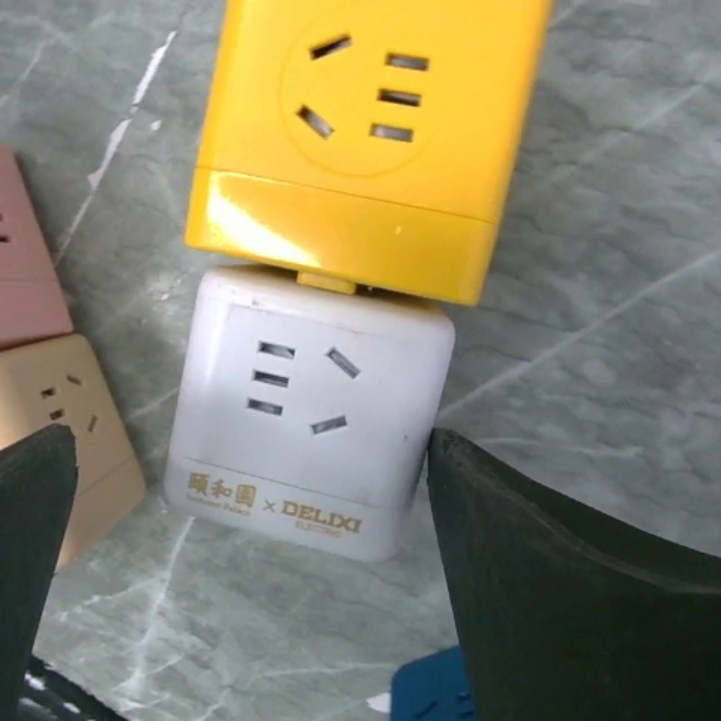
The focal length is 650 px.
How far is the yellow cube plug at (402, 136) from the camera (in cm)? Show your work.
Physical size ≈ 5.8 cm
Opposite edges: (209, 99), (514, 159)
Apparent size = √((514 - 209)² + (159 - 99)²) = 311 px
Depth = focal length · physical size / apparent size = 650 · 5.8 / 311 = 12.1 cm
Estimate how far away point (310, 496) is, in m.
0.142
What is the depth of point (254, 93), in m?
0.121
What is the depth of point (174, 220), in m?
0.195
